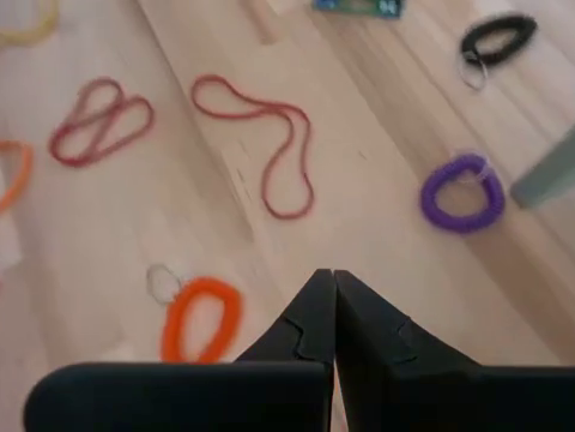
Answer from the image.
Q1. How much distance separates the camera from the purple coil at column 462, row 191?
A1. 24.1 cm

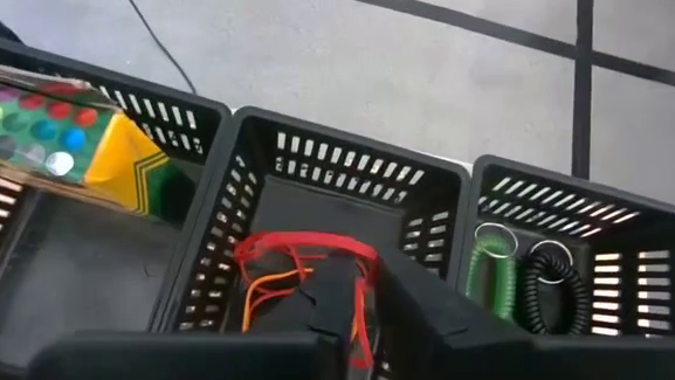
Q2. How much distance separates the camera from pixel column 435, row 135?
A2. 131.5 cm

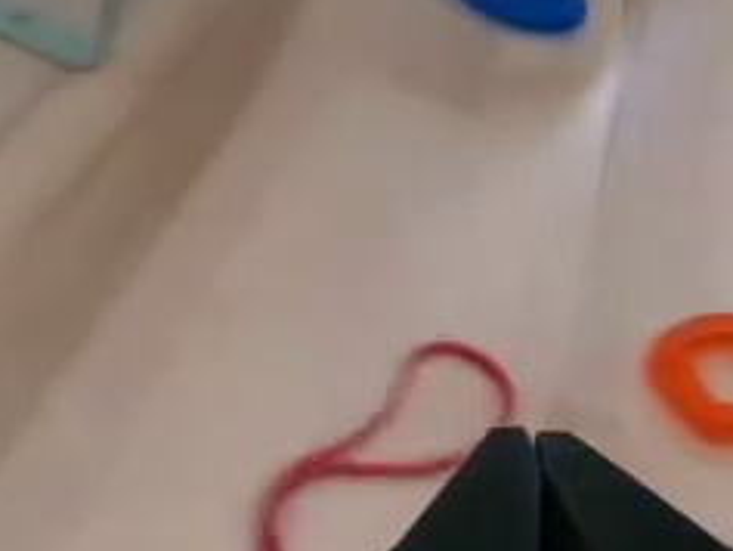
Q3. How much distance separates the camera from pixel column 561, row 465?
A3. 9.3 cm

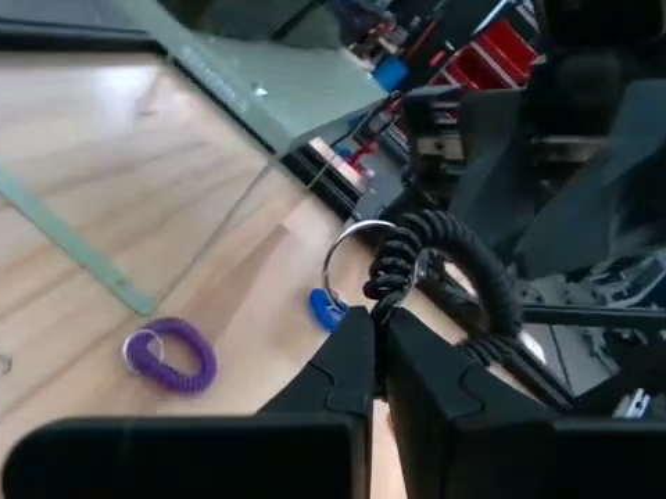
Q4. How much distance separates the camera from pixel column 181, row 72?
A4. 54.7 cm

